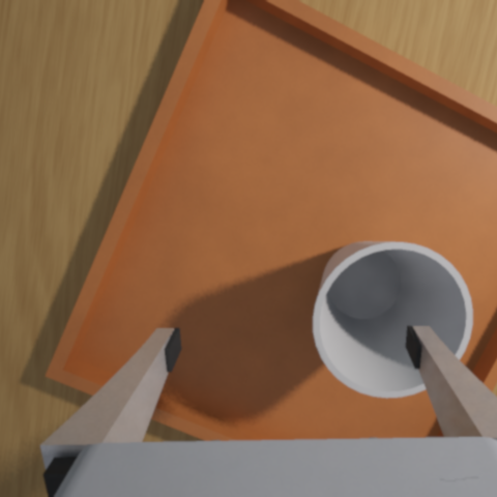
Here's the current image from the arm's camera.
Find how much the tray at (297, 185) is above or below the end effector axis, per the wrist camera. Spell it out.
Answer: three centimetres up
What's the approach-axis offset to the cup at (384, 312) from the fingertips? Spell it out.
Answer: ten centimetres
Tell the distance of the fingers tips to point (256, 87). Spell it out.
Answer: sixteen centimetres
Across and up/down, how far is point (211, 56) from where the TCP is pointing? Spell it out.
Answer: five centimetres left, eleven centimetres up
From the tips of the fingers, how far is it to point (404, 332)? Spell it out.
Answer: ten centimetres
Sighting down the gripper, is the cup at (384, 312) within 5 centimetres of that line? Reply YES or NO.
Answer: NO
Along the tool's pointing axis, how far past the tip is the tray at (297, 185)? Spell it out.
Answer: twelve centimetres
